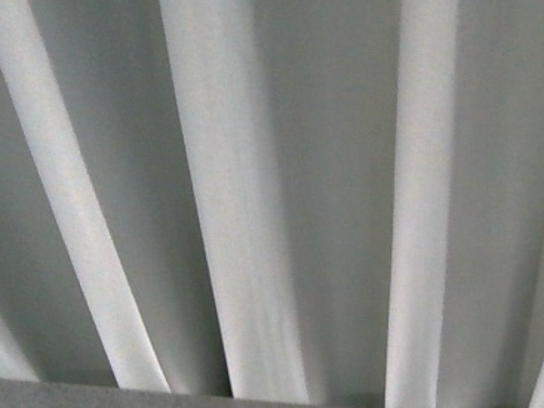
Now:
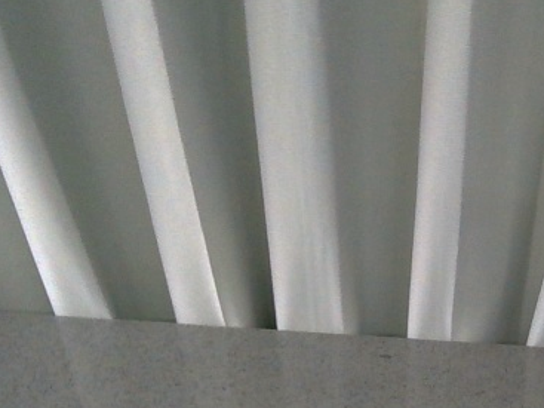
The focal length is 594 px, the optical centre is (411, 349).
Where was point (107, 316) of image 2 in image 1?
[34, 379]
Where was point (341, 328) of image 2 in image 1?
[307, 398]
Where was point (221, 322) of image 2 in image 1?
[166, 389]
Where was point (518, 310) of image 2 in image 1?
[516, 380]
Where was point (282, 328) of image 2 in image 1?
[237, 396]
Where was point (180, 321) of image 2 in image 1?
[118, 387]
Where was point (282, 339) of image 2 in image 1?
[237, 407]
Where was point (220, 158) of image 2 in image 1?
[150, 205]
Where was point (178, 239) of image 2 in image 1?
[107, 298]
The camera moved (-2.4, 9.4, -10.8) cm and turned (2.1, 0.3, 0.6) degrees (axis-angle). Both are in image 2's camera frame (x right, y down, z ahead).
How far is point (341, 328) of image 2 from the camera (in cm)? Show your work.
Same point in image 1: (307, 398)
Lens distortion: small
Corrected for the turn = (307, 398) rotated by (-2.1, -0.3, -0.6) degrees = (304, 421)
Shift in y = 421 - 328 = 93 px
Pixels from centre = 421 - 349 = 72 px
Depth = (focal length * move down - pixels from centre * move ahead) / shift = (594 * 9.4 - 72 * (-10.8)) / 93 = (5583.6 - (-777.6)) / 93 = 6361.2 / 93 = 68.4 cm
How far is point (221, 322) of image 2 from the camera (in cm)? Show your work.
Same point in image 1: (166, 389)
Lens distortion: small
Corrected for the turn = (166, 389) rotated by (-2.1, -0.3, -0.6) degrees = (162, 414)
Shift in y = 414 - 322 = 92 px
Pixels from centre = 414 - 349 = 65 px
Depth = (focal length * move down - pixels from centre * move ahead) / shift = (594 * 9.4 - 65 * (-10.8)) / 92 = (5583.6 - (-702)) / 92 = 6285.6 / 92 = 68.3 cm
